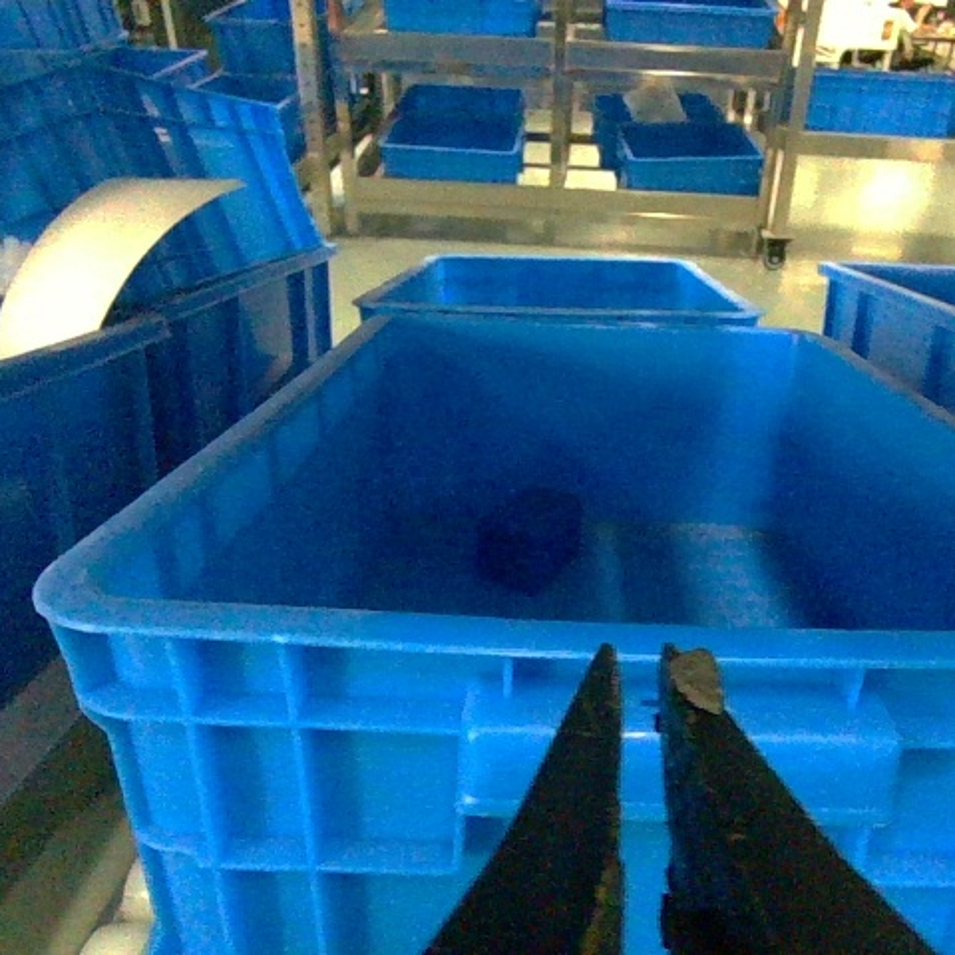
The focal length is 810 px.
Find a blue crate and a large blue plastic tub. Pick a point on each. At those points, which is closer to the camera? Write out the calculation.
Blue crate: at (454, 287), depth ≈ 97.8 cm
Large blue plastic tub: at (325, 705), depth ≈ 19.7 cm
Depths: 19.7 < 97.8
Closer to the camera: large blue plastic tub
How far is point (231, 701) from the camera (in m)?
0.20
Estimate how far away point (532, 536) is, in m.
0.50
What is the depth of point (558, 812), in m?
0.07
